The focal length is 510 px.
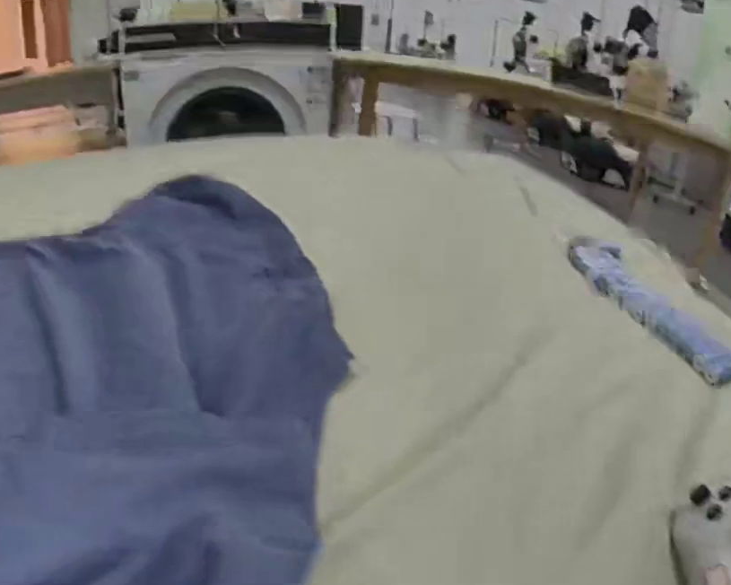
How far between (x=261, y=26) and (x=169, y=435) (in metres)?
1.338

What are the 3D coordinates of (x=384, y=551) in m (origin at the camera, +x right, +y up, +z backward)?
(0.012, -0.121, -0.219)

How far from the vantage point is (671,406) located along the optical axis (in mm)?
364

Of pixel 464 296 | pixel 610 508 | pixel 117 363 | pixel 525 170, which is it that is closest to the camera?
pixel 610 508

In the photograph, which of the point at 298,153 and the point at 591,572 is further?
the point at 298,153

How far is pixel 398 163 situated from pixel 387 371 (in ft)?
2.038

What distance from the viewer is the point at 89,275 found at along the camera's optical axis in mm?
393

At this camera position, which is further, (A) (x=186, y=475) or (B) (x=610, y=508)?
(B) (x=610, y=508)

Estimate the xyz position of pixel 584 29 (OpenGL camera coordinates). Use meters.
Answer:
(2.270, 2.766, -4.632)

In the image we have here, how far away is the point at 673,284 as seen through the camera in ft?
2.012

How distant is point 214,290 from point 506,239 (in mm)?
378

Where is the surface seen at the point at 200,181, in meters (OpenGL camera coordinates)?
(-0.173, 0.125, -0.530)

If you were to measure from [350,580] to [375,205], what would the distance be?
0.527 meters

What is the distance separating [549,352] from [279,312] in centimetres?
21.7

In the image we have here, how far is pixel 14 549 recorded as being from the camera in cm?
16.4

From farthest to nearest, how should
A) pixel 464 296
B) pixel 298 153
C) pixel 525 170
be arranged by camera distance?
pixel 525 170 → pixel 298 153 → pixel 464 296

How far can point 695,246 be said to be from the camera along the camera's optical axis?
304.6 centimetres

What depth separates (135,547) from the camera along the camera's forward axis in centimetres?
17.9

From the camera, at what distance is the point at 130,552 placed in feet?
0.580

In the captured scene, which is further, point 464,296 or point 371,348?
point 464,296

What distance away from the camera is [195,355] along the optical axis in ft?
1.044

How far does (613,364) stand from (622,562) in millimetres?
205

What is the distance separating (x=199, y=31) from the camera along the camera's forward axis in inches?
49.51
